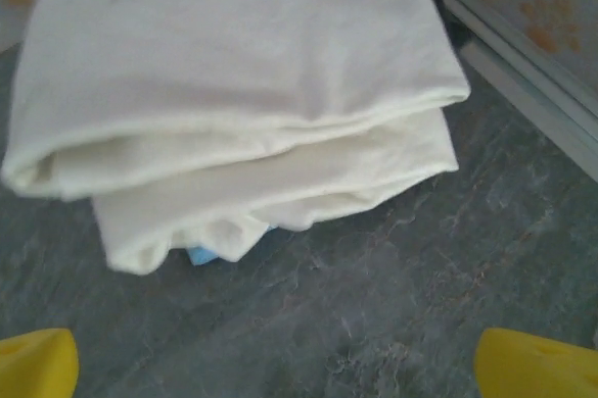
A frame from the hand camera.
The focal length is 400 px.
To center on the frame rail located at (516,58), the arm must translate right.
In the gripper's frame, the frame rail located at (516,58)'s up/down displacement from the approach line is 4 centimetres up.
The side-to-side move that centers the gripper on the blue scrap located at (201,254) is 4 centimetres to the left.
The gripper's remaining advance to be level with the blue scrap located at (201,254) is 12 centimetres.
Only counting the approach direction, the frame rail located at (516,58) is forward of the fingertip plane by 26 centimetres.
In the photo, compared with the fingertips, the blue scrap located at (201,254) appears higher.
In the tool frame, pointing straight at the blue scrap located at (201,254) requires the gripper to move down.
